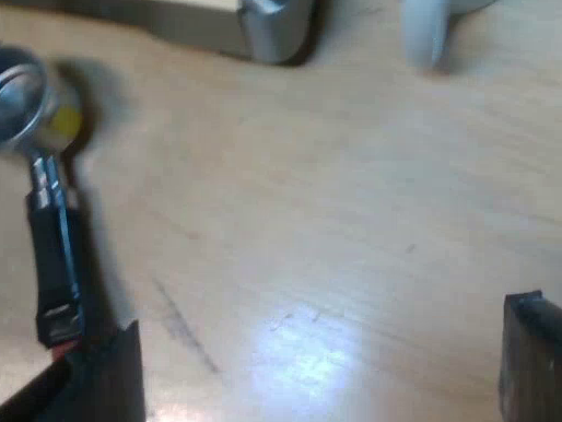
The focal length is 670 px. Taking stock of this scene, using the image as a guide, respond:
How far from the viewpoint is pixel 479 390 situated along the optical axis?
1.023ft

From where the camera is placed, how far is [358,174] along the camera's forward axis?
34.3cm

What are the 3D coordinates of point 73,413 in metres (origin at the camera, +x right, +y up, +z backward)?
(-0.025, -0.025, -0.084)

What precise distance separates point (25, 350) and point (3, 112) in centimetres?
12.8

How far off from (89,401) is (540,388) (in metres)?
0.063

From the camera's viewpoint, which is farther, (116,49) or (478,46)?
(116,49)

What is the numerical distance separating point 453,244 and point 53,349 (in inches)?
8.02

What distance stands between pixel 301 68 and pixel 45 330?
0.615 ft

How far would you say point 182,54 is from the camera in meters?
0.376

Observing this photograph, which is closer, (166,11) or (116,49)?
(166,11)

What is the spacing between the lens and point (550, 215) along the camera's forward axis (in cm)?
32.0

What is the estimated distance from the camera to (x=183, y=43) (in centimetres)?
37.0

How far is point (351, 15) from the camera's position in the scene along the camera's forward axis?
360 millimetres

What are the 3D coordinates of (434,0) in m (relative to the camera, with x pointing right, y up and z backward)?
(0.063, 0.087, -0.274)

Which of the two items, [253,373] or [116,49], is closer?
[253,373]

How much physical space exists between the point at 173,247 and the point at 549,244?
0.189m

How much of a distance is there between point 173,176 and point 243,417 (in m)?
0.130

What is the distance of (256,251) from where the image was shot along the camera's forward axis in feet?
1.135

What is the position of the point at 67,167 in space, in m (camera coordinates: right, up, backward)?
(-0.118, 0.024, -0.376)

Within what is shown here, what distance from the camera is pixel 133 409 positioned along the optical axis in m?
0.108

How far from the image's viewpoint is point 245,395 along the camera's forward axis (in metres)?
0.333
